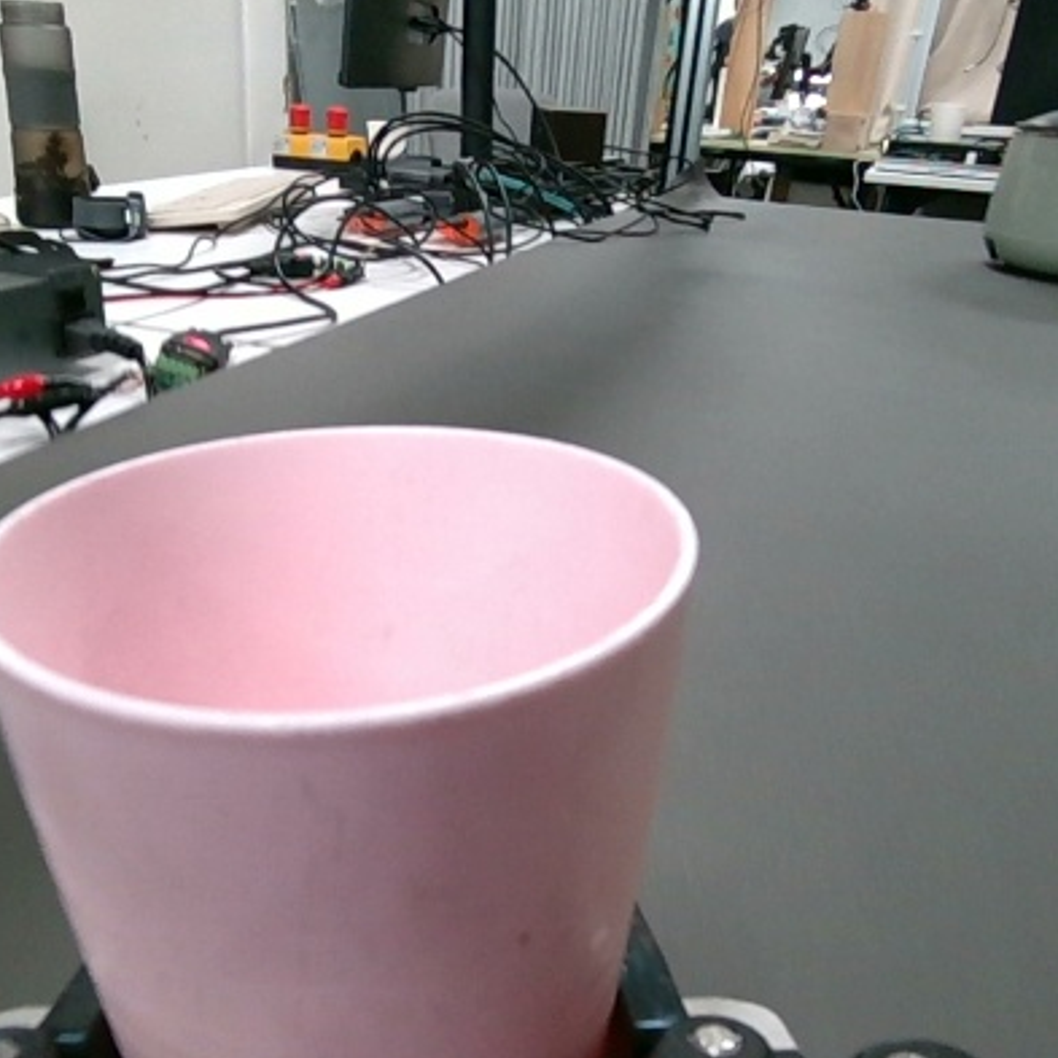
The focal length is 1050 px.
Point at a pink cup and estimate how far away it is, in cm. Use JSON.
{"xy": [332, 685], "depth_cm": 14.1}
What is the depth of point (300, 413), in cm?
54.5
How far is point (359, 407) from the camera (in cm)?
55.4
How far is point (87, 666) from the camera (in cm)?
11.8
